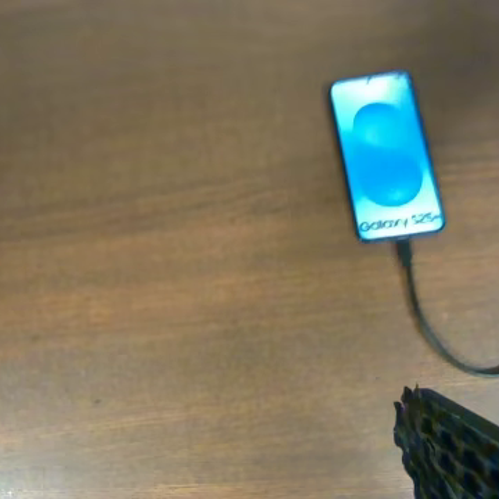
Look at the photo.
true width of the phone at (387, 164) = 0.075 metres.
